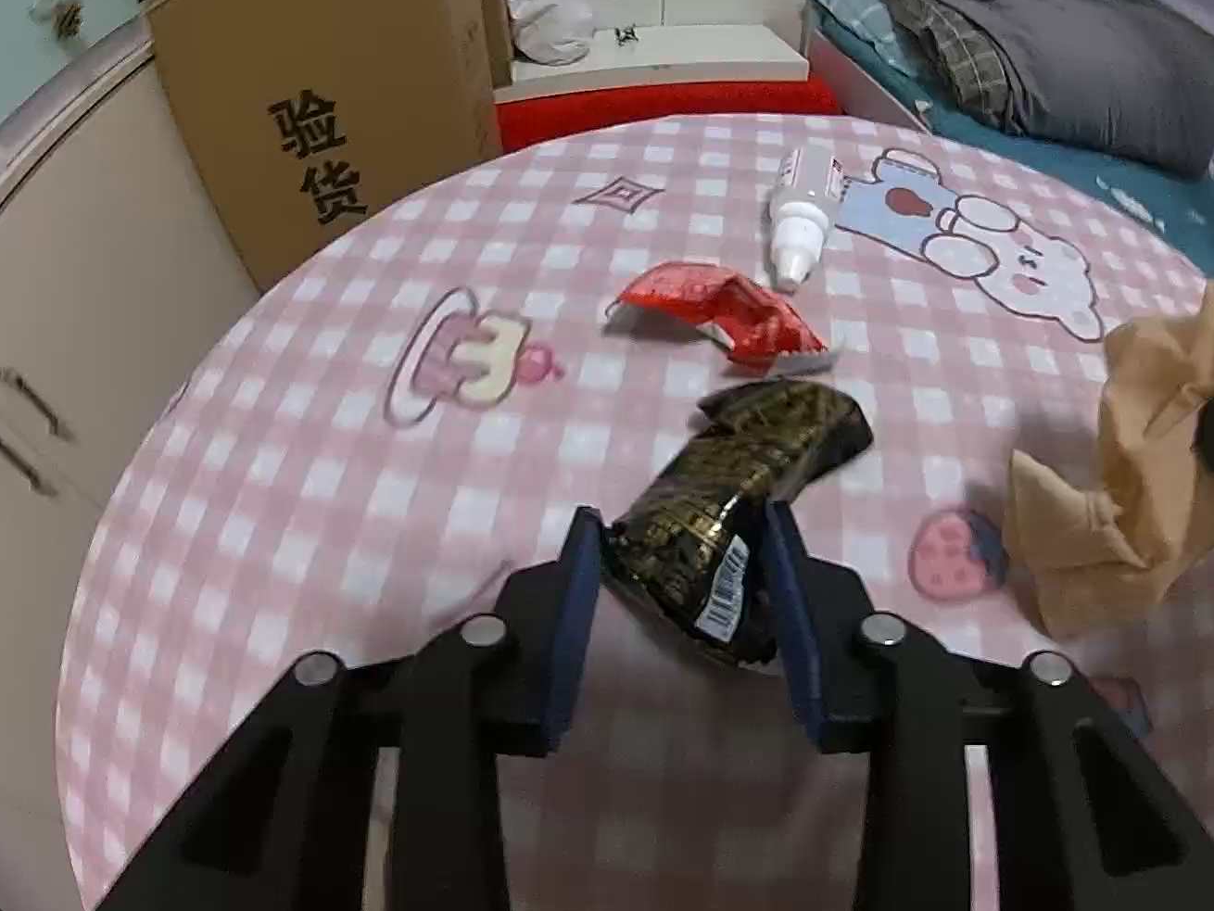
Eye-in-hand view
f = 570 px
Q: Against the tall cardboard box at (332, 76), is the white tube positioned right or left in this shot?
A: right
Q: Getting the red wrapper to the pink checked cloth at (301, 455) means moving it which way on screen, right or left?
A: left
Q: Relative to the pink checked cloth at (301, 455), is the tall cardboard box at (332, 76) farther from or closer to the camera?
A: farther
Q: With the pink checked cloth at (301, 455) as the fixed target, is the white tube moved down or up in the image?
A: down
